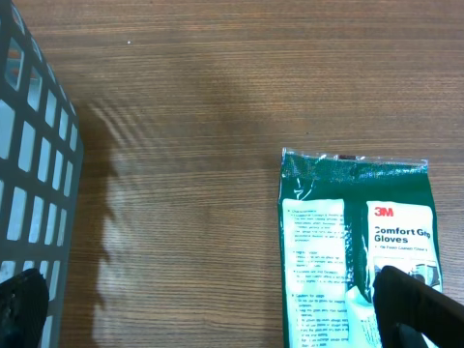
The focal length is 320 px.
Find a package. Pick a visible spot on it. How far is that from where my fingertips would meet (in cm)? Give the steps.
Where the fingertips would meet: pixel (209, 286), depth ≈ 9.5 cm
Package: pixel (356, 203), depth ≈ 26.7 cm
Forward = object depth - fingertip depth = 26.7 - 9.5 = 17.2 cm
Right of the fingertips ≈ 12.3 cm
Down from the fingertips ≈ -0.9 cm
Total distance = √(forward² + right² + down²) = √(17.2² + 12.3² + (-0.9)²) = 21.2 cm
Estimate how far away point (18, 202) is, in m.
0.170
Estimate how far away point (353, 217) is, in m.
0.263
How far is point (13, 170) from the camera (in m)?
0.159
